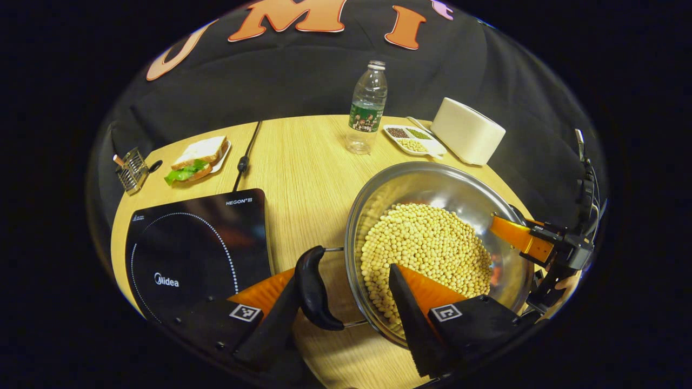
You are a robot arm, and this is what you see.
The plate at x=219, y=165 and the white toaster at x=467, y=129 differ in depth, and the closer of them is the plate.
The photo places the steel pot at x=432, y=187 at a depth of two hundred forty-eight millimetres.
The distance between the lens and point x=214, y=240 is one hundred thirty-four millimetres.
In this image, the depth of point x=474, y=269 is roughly one hundred eighty-six millimetres.
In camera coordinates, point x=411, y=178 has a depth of two hundred twenty-nine millimetres.
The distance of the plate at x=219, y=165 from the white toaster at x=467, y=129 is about six hundred seventeen millimetres.
